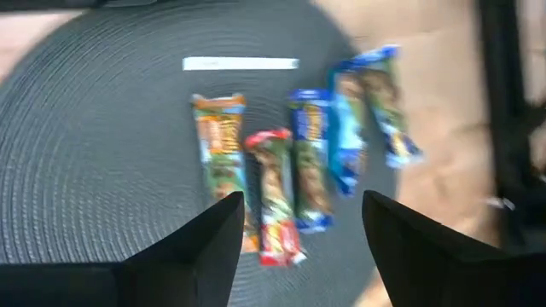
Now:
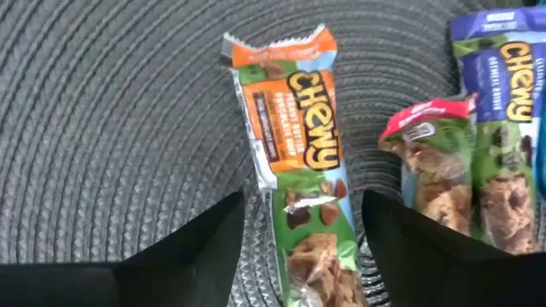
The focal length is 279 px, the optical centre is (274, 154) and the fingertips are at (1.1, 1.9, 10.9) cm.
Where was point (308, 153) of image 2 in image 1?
[223, 146]
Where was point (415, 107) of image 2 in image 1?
[263, 132]
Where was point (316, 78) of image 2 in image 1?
[232, 116]
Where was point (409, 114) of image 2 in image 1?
[258, 135]
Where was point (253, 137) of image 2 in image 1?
[201, 138]
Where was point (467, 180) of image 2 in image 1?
[284, 165]
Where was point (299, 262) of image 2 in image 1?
[218, 193]
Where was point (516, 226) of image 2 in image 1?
[313, 188]
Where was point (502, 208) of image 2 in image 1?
[305, 179]
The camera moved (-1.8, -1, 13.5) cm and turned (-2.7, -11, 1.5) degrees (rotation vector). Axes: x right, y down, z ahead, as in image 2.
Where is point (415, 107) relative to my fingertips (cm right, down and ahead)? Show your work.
Match in image 1: (263, 132)
Lens distortion: small
Corrected for the turn = (263, 132) rotated by (2.7, 11, -1.5) degrees = (316, 118)
Shift in x = 316 − 415 = -99 px
Pixels from centre = 316 − 274 = 42 px
Depth = (focal length × move right − pixels from centre × move ahead) ÷ shift = (279 × (-1.8) − 42 × 13.5) ÷ (-99) = (-502.2 − 567) ÷ (-99) = -1069.2 ÷ (-99) = 10.8 cm
Right of the camera = (x − centre x) × depth ÷ focal length = (415 − 274) × 10.8 ÷ 279 = 5.5 cm
Down from the camera = (y − centre y) × depth ÷ focal length = (107 − 154) × 10.8 ÷ 279 = -1.8 cm
Offset = (right, down, depth) − fingertips = (5.5, -1.8, 10.8) − (1.1, 1.9, 10.9) = (4.4, -3.7, -0.1) cm
Would the fingertips close on that exact spot? no
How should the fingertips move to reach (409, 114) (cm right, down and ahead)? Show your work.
Match in image 1: (258, 135)
Lens distortion: small
Corrected for the turn = (258, 135) rotated by (2.7, 11, -1.5) degrees = (311, 121)
Shift in x = 311 − 409 = -98 px
Pixels from centre = 311 − 274 = 37 px
Depth = (focal length × move right − pixels from centre × move ahead) ÷ shift = (279 × (-1.8) − 37 × 13.5) ÷ (-98) = (-502.2 − 499.5) ÷ (-98) = -1001.7 ÷ (-98) = 10.2 cm
Right of the camera = (x − centre x) × depth ÷ focal length = (409 − 274) × 10.2 ÷ 279 = 4.9 cm
Down from the camera = (y − centre y) × depth ÷ focal length = (114 − 154) × 10.2 ÷ 279 = -1.5 cm
Offset = (right, down, depth) − fingertips = (4.9, -1.5, 10.2) − (1.1, 1.9, 10.9) = (3.8, -3.4, -0.7) cm
Would the fingertips close on that exact spot? no
